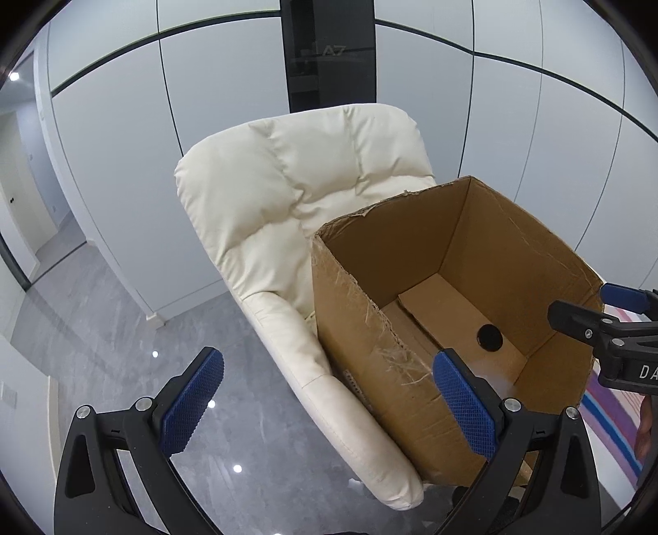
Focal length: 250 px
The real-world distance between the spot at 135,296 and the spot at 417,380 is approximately 104.1 centimetres.
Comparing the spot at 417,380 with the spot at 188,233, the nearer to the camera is the spot at 417,380.
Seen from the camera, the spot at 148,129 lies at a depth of 49.7 centimetres.
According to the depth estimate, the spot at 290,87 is 64.5 centimetres from the camera.
